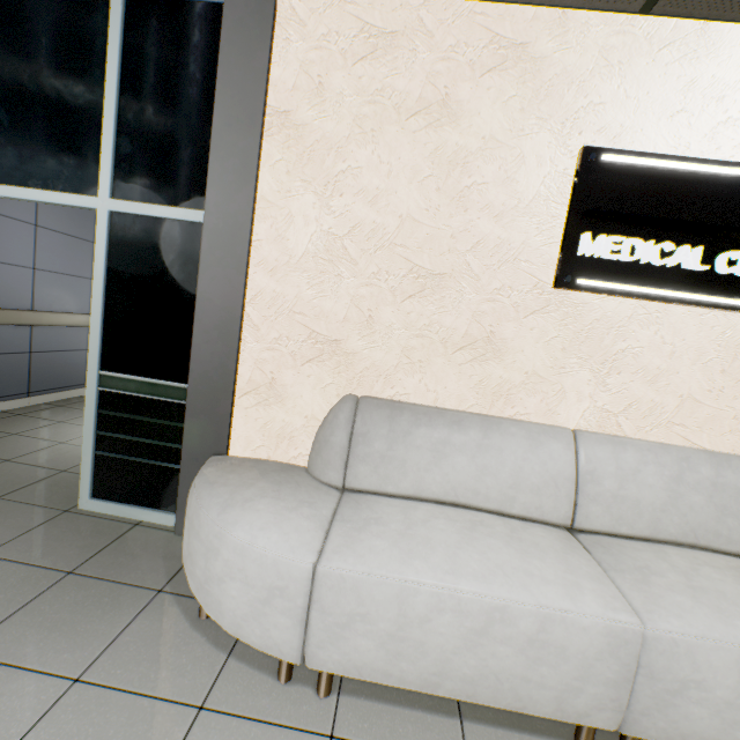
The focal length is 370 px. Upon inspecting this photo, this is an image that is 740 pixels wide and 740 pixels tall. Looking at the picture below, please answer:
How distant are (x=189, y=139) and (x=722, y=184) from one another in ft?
9.80

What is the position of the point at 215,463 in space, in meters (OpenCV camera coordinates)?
(-0.88, 0.53, 2.10)

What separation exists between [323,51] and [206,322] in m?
1.67

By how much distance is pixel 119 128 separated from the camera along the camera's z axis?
2283 millimetres

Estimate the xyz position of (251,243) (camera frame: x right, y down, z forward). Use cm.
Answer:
(-71, -75, 221)

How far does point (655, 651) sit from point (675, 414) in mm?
1307

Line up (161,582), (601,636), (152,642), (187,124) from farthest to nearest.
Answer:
(187,124) → (161,582) → (152,642) → (601,636)

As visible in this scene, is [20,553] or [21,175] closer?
[20,553]

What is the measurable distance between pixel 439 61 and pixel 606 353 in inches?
73.4

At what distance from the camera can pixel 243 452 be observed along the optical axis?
7.68 ft

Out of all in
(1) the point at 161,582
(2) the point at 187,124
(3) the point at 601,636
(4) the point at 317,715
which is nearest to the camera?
(3) the point at 601,636

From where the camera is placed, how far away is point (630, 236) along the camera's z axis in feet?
6.52

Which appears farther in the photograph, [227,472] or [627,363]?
[627,363]

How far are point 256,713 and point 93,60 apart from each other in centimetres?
353

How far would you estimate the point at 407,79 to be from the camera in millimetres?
2051

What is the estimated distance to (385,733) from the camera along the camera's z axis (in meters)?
1.40

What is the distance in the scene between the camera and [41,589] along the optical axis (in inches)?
71.7

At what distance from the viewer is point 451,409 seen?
2.09 m

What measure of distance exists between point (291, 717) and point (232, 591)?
0.50 meters

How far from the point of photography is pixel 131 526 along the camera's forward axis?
7.92ft

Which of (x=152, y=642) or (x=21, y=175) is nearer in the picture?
(x=152, y=642)

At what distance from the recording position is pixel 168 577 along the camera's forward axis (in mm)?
2020

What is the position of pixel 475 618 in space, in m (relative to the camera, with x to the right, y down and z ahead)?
(0.39, 0.91, 1.36)
